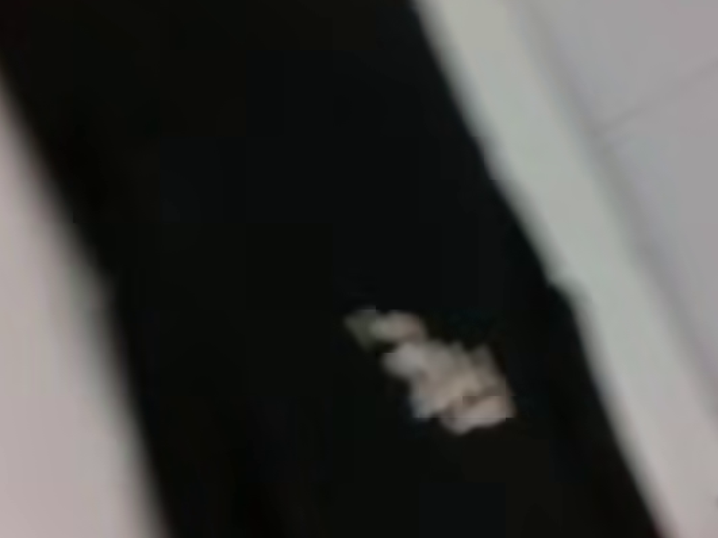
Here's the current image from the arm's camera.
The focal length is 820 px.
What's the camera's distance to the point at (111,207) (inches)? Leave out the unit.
11.8
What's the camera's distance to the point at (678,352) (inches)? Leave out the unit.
37.1
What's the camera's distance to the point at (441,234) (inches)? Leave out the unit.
21.9
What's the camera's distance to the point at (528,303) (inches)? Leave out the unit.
24.7
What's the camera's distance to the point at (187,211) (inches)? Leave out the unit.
13.2
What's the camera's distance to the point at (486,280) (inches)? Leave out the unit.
22.8
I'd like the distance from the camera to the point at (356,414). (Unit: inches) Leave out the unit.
14.2
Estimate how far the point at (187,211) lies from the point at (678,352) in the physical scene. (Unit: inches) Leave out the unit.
29.5
